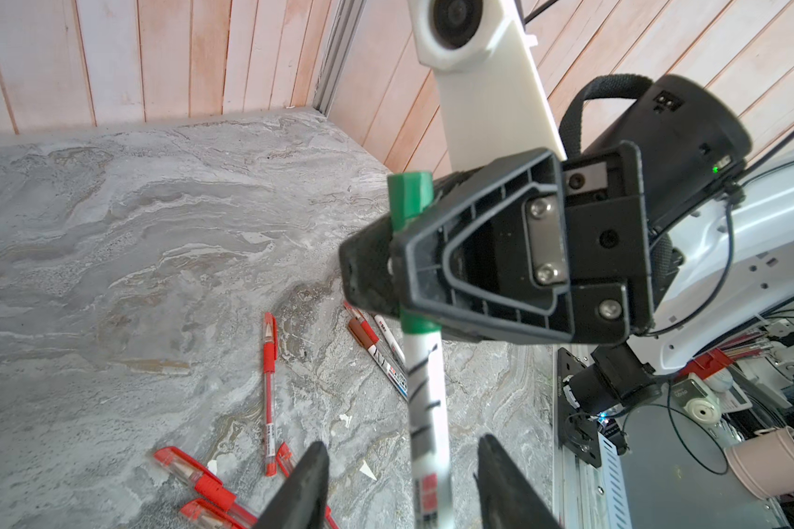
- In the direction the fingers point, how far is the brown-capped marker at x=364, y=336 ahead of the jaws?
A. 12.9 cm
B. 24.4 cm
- B
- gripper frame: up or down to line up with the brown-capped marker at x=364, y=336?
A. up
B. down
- B
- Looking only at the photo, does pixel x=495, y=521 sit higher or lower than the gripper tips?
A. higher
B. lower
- B
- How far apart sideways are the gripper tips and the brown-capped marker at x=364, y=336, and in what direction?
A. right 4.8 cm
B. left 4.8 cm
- B
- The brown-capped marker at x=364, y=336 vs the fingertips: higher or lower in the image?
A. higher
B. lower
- A
